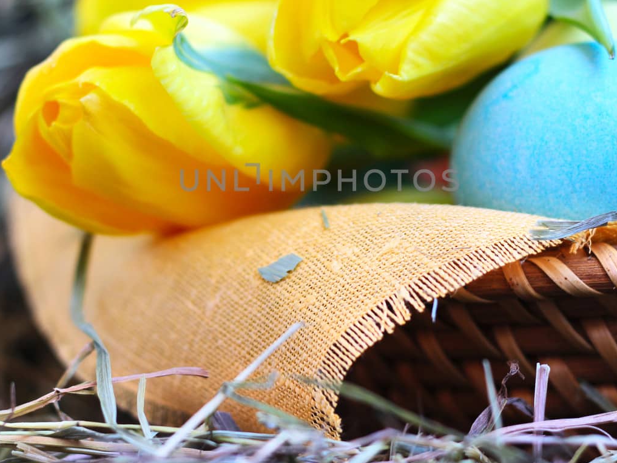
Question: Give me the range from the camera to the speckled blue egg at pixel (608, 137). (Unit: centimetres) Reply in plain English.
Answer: 19.3cm from the camera.

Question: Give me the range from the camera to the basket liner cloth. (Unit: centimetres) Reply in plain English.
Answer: 19.2cm from the camera.

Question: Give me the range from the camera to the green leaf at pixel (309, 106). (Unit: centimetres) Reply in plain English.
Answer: 21.7cm from the camera.

